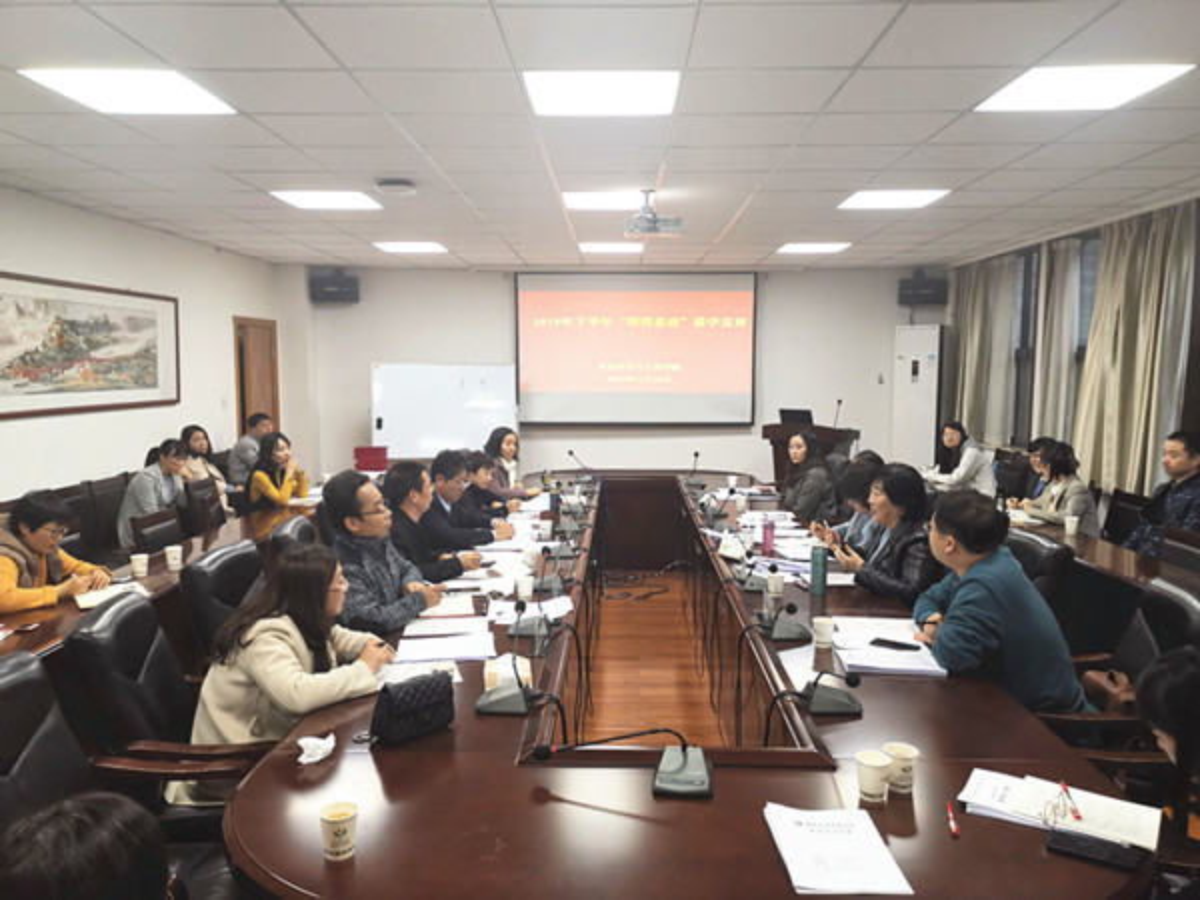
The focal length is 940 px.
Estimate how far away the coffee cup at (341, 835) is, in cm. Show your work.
Opposite edges: (338, 802), (338, 862)
Physical span parallel to the image plane ≈ 11.6 cm
Span in the image = 862 - 802 = 60 px
Depth = focal length × physical span / span in the image = 940 × 11.6 / 60 = 181.7 cm
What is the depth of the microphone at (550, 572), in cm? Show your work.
Opposite edges: (546, 545), (547, 597)
Physical span parallel to the image plane ≈ 21.4 cm
Span in the image = √((547 - 546)² + (597 - 545)²) = 52 px
Depth = focal length × physical span / span in the image = 940 × 21.4 / 52 = 386.8 cm
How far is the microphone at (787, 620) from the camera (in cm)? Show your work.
Opposite edges: (757, 626), (808, 626)
Physical span parallel to the image plane ≈ 17.3 cm
Span in the image = 808 - 757 = 51 px
Depth = focal length × physical span / span in the image = 940 × 17.3 / 51 = 318.9 cm
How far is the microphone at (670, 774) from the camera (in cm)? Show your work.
Opposite edges: (531, 755), (710, 763)
Physical span parallel to the image plane ≈ 38.5 cm
Span in the image = √((710 - 531)² + (763 - 755)²) = 179 px
Depth = focal length × physical span / span in the image = 940 × 38.5 / 179 = 202.2 cm
